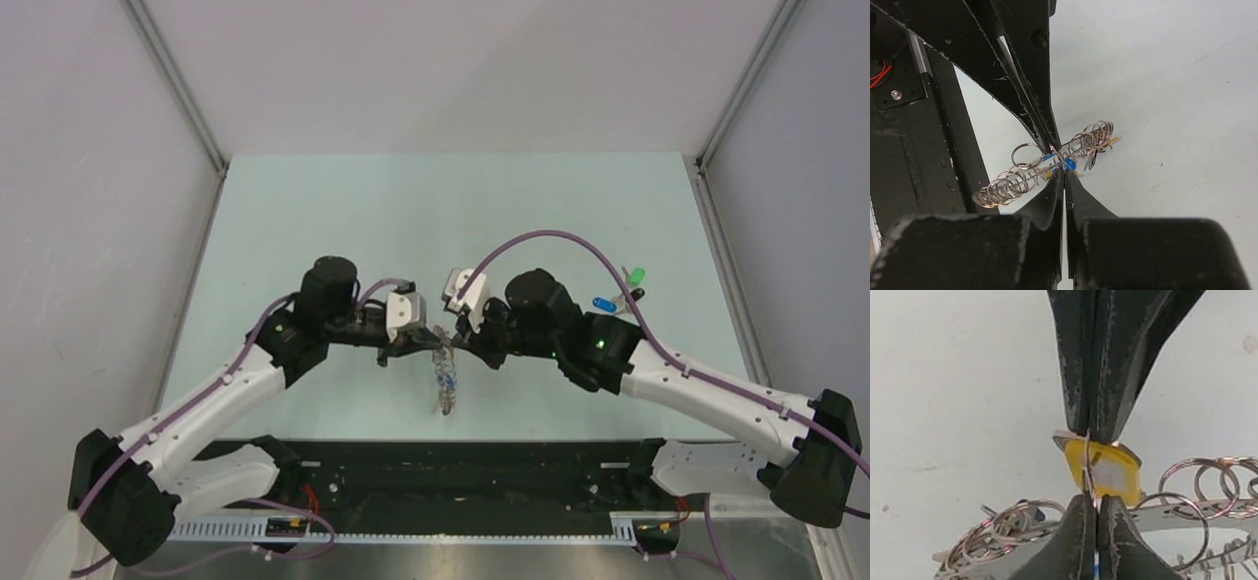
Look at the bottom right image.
pixel [1007, 365] depth:
0.395 m
the yellow-capped key seen at [1109, 468] z-depth:
0.164 m
farther object (pixel [1055, 409] | pixel [1078, 398]):
Pixel [1055, 409]
closer to viewer pixel [900, 548] vs pixel [1096, 386]:
Pixel [1096, 386]
pixel [916, 409] camera distance:
0.393 m
